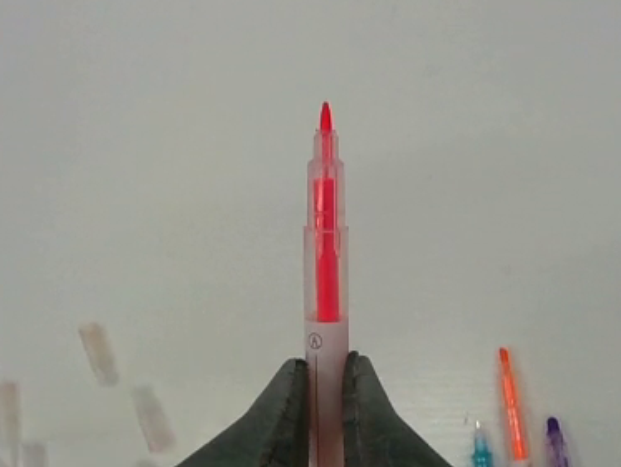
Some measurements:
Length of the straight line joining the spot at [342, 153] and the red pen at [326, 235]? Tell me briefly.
roughly 19.5 centimetres
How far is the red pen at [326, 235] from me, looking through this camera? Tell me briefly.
13.8 centimetres from the camera.
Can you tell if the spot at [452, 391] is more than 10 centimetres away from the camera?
yes
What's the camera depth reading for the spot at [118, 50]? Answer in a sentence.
I'd estimate 41.2 centimetres.
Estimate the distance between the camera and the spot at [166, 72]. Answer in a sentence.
The spot at [166, 72] sits about 39.1 centimetres away.
